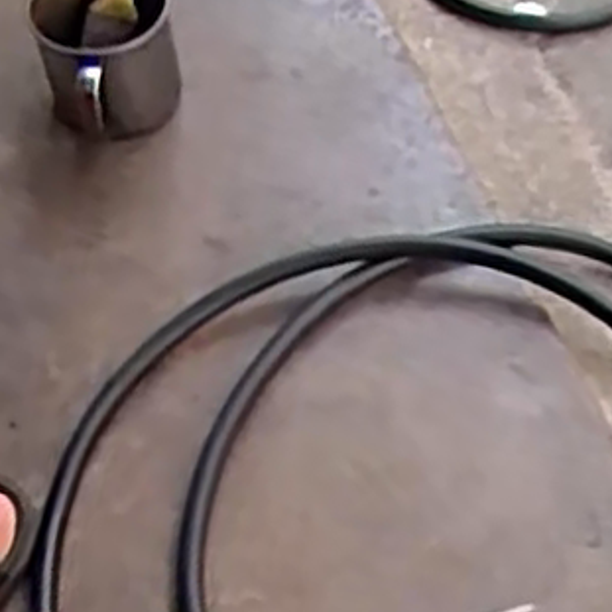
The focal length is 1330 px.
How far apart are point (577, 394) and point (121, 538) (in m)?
0.266

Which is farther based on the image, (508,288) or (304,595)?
(508,288)

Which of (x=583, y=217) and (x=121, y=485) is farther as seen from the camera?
(x=583, y=217)

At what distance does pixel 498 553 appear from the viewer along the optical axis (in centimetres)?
68.9

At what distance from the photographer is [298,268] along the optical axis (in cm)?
80.5

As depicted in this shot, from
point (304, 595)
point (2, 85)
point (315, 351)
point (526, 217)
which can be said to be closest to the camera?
point (304, 595)

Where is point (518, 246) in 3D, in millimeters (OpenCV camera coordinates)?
(128, -36, 798)

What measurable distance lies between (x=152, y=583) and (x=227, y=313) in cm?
17.0

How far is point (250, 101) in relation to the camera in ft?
2.996

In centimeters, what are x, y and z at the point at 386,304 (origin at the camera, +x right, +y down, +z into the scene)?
(4.8, -0.1, 79.5)

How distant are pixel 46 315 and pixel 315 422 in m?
0.182

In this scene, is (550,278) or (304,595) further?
(550,278)

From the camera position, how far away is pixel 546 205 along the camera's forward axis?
2.789ft

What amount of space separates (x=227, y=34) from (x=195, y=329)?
264mm

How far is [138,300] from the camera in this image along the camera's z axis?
0.808 m

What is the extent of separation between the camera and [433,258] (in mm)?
799

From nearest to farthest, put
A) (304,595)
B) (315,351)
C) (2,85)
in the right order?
(304,595)
(315,351)
(2,85)

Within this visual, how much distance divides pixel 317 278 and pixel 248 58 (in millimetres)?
214

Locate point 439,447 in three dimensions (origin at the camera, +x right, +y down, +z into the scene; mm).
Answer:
(73, 78, 728)

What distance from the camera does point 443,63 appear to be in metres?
0.934

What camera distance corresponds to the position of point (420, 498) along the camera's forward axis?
2.331ft

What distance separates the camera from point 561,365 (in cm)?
76.7

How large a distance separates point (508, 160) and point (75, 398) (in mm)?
318
